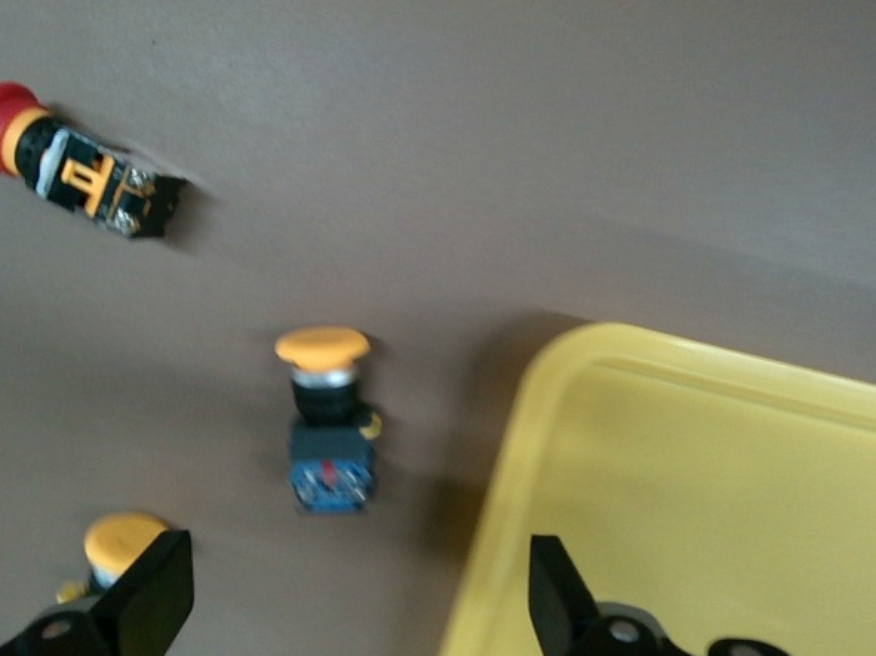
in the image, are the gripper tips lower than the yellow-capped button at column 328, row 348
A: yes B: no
A

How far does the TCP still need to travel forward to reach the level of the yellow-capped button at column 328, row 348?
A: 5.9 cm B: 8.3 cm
B

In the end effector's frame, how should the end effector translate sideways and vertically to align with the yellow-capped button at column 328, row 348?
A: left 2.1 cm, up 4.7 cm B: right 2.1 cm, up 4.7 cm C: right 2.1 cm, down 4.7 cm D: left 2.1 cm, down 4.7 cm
A

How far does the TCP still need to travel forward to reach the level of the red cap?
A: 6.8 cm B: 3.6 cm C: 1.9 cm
A

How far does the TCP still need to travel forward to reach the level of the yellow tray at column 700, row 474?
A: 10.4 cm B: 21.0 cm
A

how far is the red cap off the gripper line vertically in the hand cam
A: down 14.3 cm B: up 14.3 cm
B

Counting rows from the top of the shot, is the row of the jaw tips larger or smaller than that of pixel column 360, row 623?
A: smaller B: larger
A

